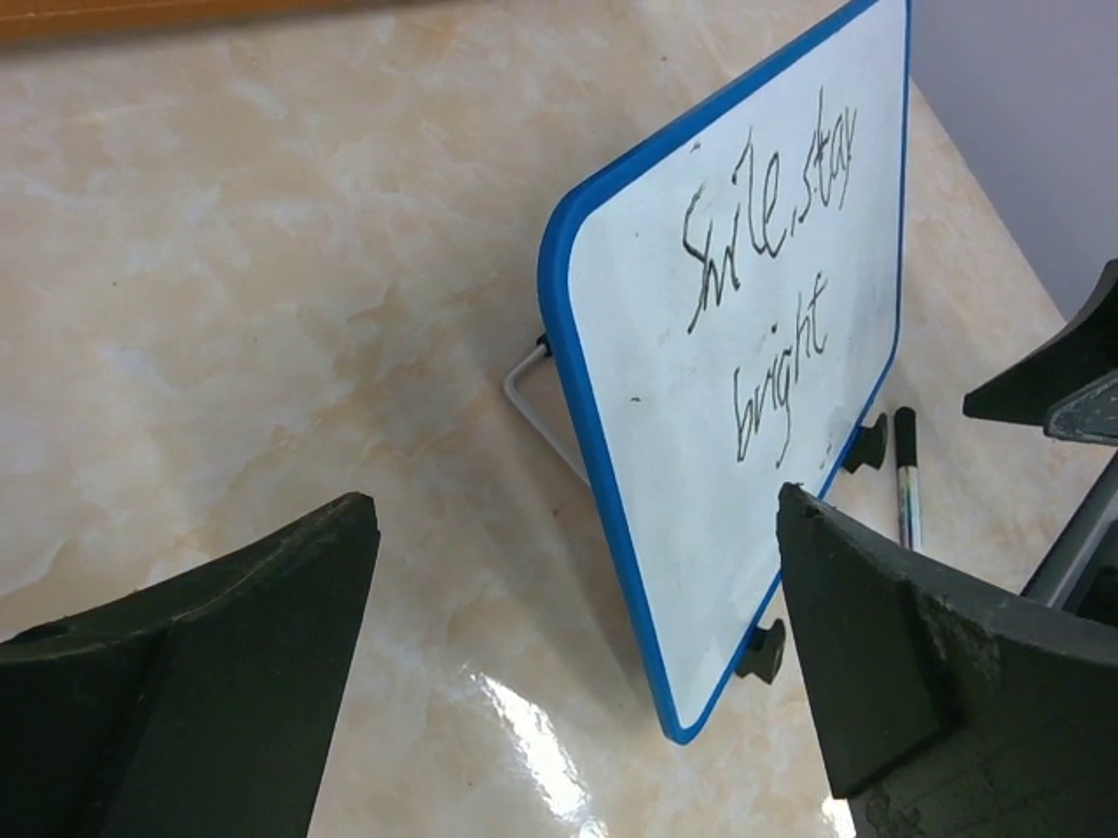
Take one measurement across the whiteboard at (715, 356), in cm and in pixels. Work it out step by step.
Real size ≈ 22.4 cm
Opposite edges: (702, 726), (726, 87)
Apparent size = √((726 - 702)² + (726 - 87)²) = 639 px
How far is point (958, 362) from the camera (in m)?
0.517
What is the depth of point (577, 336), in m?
0.154
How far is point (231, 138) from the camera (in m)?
0.275
